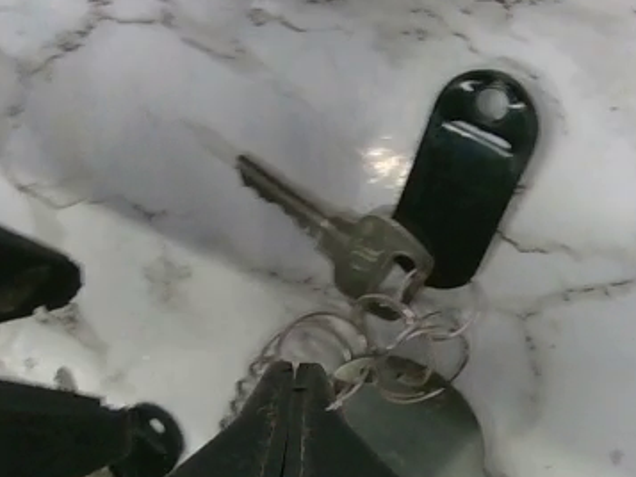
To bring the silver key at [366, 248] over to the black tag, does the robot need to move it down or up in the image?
up
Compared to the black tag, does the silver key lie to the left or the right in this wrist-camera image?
left
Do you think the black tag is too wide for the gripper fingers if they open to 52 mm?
no
